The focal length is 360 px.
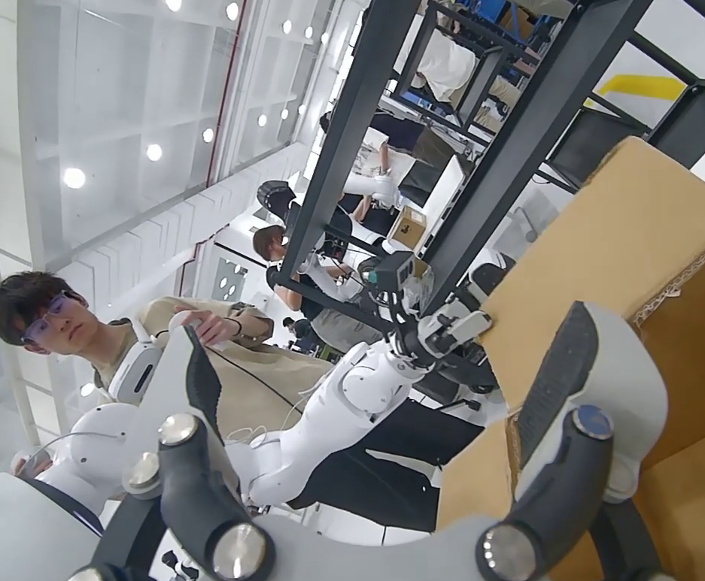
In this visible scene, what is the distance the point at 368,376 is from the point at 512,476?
0.272 meters

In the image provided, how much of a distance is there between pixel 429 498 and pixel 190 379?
92.7 cm

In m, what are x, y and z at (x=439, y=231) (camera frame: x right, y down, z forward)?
(0.216, -0.136, 0.910)

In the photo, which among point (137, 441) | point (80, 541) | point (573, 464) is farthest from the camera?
point (80, 541)

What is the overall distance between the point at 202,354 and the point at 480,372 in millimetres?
1525

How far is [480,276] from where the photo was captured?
1.500 ft

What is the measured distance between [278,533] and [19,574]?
18.07 inches

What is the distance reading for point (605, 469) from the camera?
0.202 ft

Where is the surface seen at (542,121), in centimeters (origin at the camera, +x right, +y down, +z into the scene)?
(32.7, -28.9, 58.6)

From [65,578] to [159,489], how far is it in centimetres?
43.5

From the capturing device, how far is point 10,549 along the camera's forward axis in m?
0.347

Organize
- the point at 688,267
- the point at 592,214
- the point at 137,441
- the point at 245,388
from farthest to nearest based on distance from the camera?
1. the point at 245,388
2. the point at 592,214
3. the point at 688,267
4. the point at 137,441

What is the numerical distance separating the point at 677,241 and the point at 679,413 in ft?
0.511

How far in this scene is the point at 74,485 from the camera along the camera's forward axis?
462mm

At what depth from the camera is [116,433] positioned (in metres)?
0.513

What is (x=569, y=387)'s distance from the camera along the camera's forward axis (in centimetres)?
7.4

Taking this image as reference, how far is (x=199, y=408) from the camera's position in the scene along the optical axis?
9.0cm

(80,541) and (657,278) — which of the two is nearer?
(657,278)

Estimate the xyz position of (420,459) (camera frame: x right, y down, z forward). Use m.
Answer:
(0.169, 0.440, 0.901)

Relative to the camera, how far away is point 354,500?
81.6cm

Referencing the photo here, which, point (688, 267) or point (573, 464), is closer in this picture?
point (573, 464)

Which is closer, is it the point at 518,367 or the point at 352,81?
the point at 518,367

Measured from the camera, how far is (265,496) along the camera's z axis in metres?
0.620
